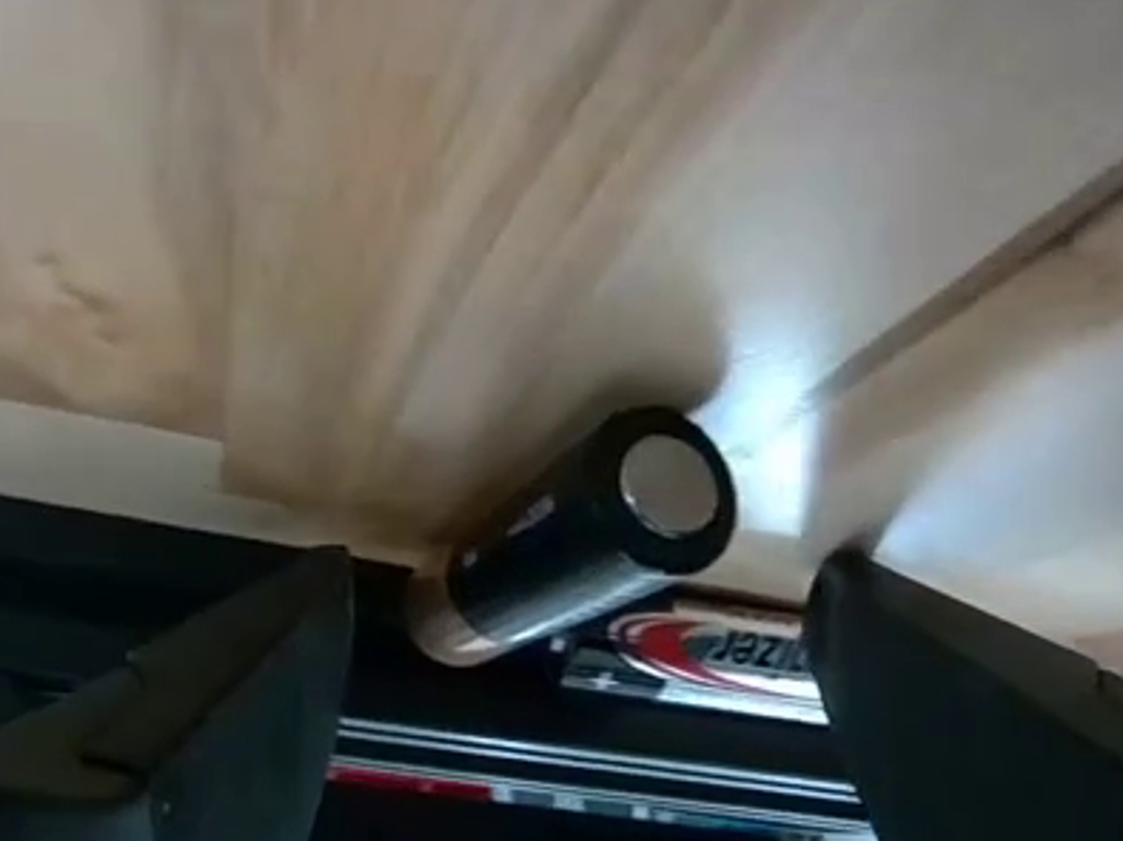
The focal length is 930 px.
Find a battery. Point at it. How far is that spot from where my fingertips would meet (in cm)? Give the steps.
Where the fingertips would meet: at (576, 575), depth: about 11.0 cm
Battery: at (617, 523), depth: about 7.3 cm
Ahead = object depth - fingertip depth = 7.3 - 11.0 = -3.7 cm
Right of the fingertips: about 0.0 cm
Down from the fingertips: about -1.0 cm
Straight-line distance = sqrt(ahead^2 + right^2 + down^2) = sqrt((-3.7)^2 + 0.0^2 + (-1.0)^2) = 3.8 cm
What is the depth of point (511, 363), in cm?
7.3
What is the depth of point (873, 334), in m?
0.06
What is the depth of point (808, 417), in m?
0.07
